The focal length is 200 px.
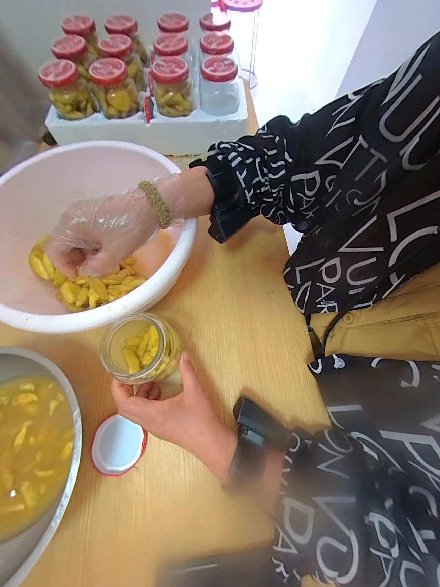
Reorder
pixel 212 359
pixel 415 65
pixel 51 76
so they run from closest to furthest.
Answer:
pixel 415 65 → pixel 212 359 → pixel 51 76

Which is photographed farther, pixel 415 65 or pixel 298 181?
pixel 298 181

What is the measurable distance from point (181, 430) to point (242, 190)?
0.989 ft

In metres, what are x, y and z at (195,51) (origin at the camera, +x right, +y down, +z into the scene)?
(-0.062, -0.610, 0.507)

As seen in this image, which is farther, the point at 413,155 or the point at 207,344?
the point at 207,344

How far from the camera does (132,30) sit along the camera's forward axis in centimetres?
43.7

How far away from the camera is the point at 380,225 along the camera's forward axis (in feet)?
0.668

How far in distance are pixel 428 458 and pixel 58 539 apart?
41.0 centimetres

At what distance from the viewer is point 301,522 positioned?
0.201 meters

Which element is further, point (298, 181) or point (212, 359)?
point (212, 359)

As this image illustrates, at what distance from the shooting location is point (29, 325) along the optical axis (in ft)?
0.720

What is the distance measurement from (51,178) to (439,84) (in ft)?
1.526

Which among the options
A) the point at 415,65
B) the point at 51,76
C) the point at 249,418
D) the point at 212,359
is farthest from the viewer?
the point at 51,76

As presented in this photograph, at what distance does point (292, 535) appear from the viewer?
19.8 cm

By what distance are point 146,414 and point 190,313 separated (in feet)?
0.526

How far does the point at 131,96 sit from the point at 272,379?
1.964 ft

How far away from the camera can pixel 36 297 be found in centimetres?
30.7

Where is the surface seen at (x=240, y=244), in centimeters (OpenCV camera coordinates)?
(4.1, -9.9, 40.8)

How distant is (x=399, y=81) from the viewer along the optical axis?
0.175 metres

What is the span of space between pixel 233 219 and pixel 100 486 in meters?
0.395

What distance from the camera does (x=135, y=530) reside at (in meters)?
0.249

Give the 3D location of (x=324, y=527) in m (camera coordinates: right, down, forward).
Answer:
(0.103, 0.231, 0.199)

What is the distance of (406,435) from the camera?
18.2cm
